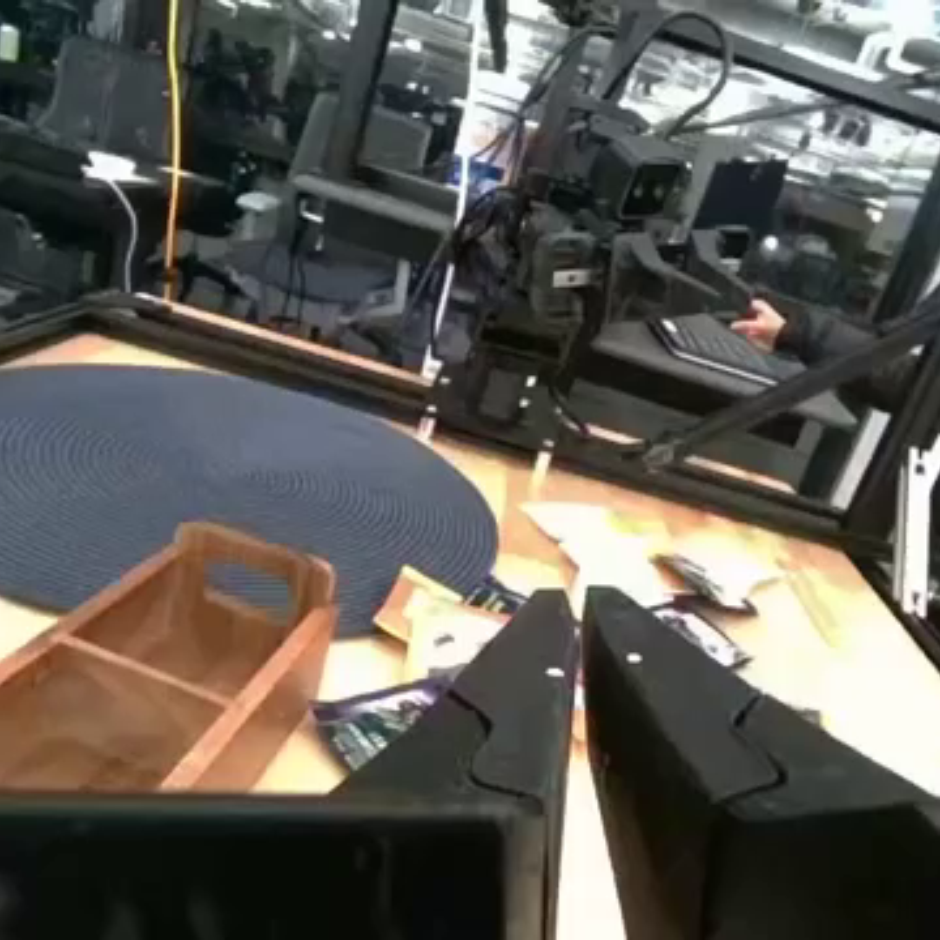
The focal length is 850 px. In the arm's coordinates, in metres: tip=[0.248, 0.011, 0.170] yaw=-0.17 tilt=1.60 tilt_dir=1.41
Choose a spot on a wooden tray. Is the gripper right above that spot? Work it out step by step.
Wooden tray: pixel (150, 701)
Spot straight below the gripper: below the image
Error right in the image ≈ -0.092 m
Error up in the image ≈ 0.151 m
Image right, in the arm's axes = (cos(yaw), sin(yaw)) = (cos(-0.17), sin(-0.17)) = (0.986, -0.169)
Image up, in the arm's axes = (-sin(yaw), cos(yaw)) = (0.169, 0.986)
Move = error right · image right + error up · image up = -0.092 · (0.986, -0.169) + 0.151 · (0.169, 0.986) = (-0.065, 0.164) m
New position = tip + move = (0.248, 0.011) + (-0.065, 0.164) = (0.183, 0.175) m
Length of the move = √((-0.065)² + 0.164²) = 0.176 m
Lined up (within 0.02 m)? 0.176 ≥ 0.02, so no
